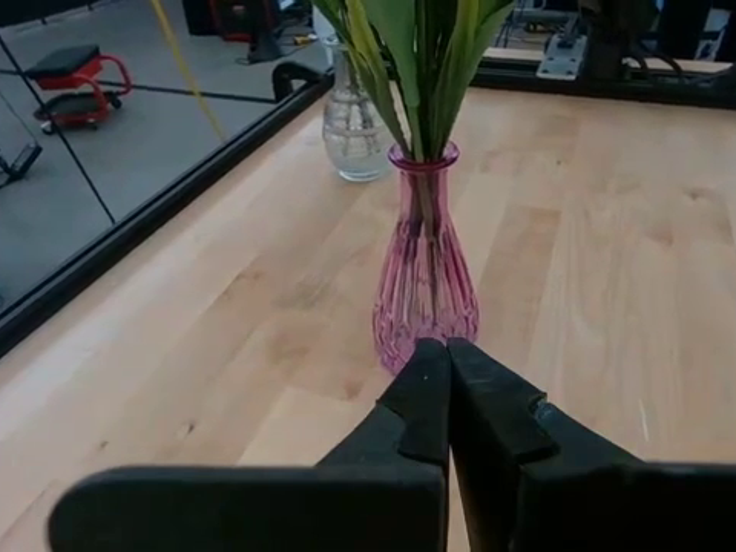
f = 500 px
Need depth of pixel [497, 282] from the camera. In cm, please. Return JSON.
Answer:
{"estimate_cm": 37.5}
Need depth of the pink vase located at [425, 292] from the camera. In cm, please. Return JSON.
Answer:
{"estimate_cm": 28.0}
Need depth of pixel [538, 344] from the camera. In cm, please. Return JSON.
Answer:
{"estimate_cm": 32.4}
